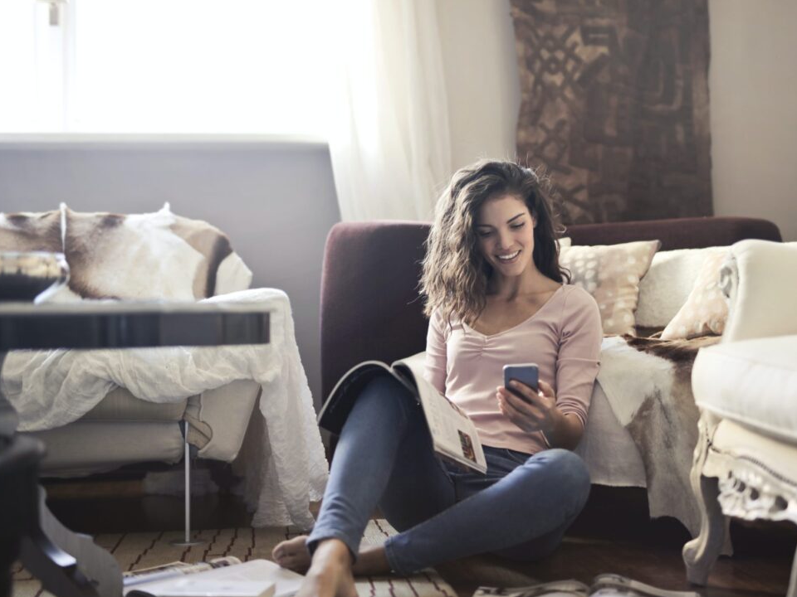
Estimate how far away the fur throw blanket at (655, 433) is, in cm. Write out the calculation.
Endpoints: (660, 340), (652, 518)
Real size: about 34.9 cm
Size in the image = sqrt((660 - 652)^2 + (518 - 340)^2) = 178 px
Focal length: about 950 px
Depth = focal length * real size / size in the image = 950 * 34.9 / 178 = 186.3 cm
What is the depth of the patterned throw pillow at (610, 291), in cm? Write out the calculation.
Endpoints: (560, 249), (659, 249)
Real size: about 25.6 cm
Size in the image = 659 - 560 = 99 px
Depth = focal length * real size / size in the image = 950 * 25.6 / 99 = 245.7 cm
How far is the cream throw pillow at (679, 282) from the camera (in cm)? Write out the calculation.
Endpoints: (636, 326), (728, 246)
Real size: about 31.6 cm
Size in the image = sqrt((728 - 636)^2 + (326 - 246)^2) = 122 px
Depth = focal length * real size / size in the image = 950 * 31.6 / 122 = 246.1 cm
